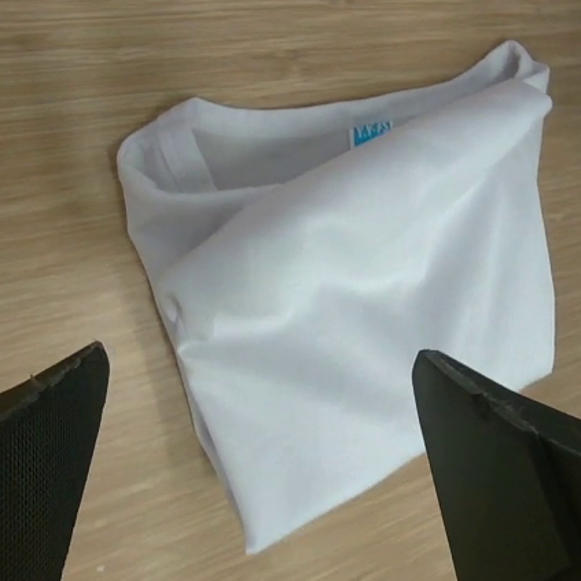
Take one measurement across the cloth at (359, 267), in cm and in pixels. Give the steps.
Real size: about 17.3 cm
Edges: (330, 105), (395, 467)
Size in pixels = sqrt((395 - 330)^2 + (467 - 105)^2) = 368 px
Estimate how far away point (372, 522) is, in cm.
34.1
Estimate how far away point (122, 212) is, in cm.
22.2
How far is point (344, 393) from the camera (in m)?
0.244
